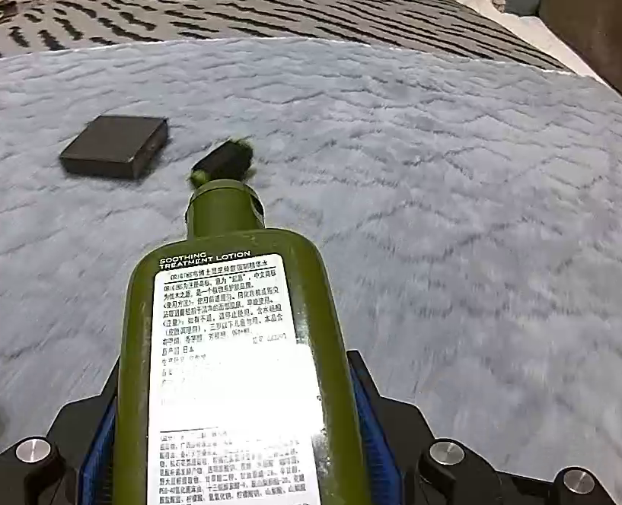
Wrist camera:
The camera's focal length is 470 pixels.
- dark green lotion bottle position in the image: (237, 395)
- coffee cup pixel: No coffee cup in this image
